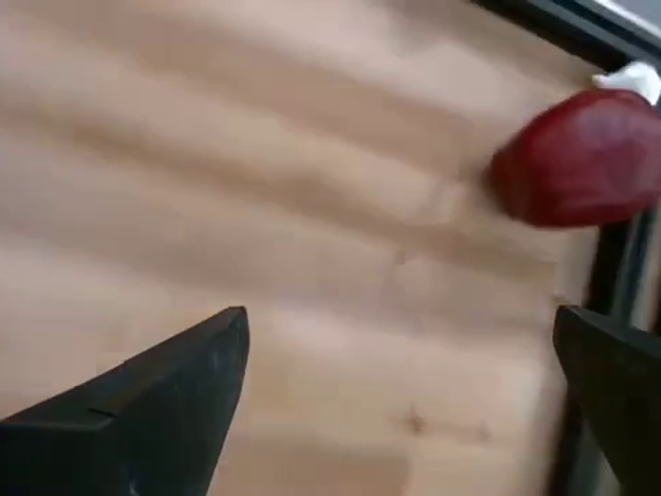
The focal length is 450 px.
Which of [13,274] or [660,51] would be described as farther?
[660,51]

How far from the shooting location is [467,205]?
0.777 ft

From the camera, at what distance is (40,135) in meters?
0.195

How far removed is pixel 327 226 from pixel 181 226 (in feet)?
0.218

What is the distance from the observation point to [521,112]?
244 millimetres

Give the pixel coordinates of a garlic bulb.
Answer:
(631, 80)

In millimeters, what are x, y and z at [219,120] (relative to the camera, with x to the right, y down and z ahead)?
(-50, -58, 210)

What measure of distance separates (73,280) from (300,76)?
0.136 metres

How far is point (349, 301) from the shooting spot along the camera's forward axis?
0.730 ft

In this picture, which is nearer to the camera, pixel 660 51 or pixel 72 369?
pixel 72 369

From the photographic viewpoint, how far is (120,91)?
0.201 m

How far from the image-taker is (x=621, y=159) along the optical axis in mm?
191

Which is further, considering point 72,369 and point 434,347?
point 434,347

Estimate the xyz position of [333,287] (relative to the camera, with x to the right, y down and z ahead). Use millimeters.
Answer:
(2, 19, 221)

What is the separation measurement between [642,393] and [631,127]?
6.53 inches

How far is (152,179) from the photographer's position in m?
0.204

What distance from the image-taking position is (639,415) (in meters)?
0.074

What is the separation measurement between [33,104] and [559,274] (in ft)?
0.891
